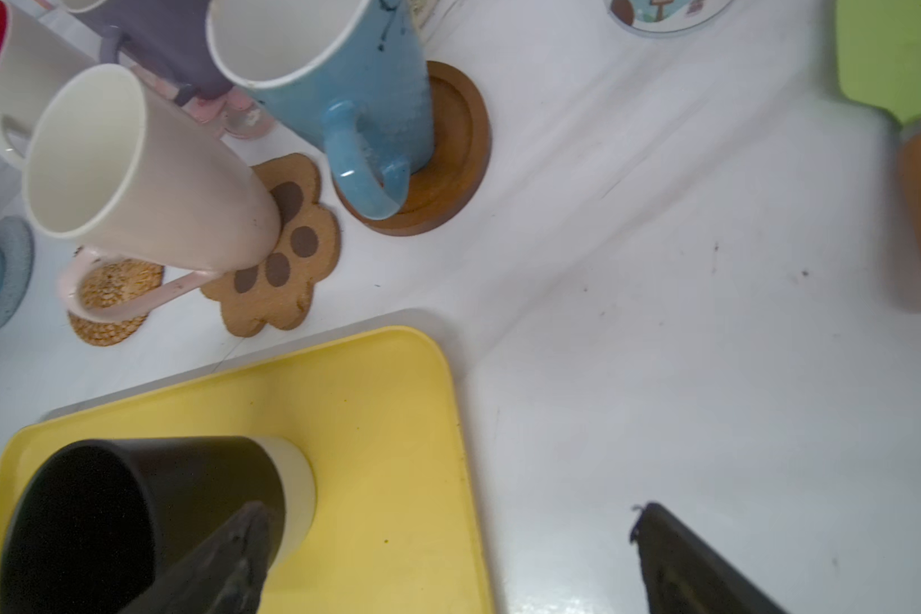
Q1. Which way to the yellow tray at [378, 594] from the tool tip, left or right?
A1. left

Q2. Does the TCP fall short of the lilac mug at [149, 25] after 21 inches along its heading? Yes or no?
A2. no

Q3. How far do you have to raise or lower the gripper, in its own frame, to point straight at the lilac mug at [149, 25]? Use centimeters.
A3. up 13.3 centimeters

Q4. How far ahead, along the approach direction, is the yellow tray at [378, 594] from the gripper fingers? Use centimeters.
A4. approx. 5.9 centimeters

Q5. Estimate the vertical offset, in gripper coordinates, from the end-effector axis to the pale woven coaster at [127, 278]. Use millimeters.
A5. down 29 millimeters

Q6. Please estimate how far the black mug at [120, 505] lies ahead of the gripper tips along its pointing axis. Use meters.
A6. approx. 0.065 meters

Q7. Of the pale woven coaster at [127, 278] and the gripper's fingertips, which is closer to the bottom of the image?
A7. the gripper's fingertips

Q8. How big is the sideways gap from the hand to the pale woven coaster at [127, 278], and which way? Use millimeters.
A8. left 257 millimeters

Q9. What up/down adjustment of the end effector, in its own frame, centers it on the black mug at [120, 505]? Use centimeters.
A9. down 7.7 centimeters

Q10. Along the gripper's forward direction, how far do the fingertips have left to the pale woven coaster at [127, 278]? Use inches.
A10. approx. 8.9 inches

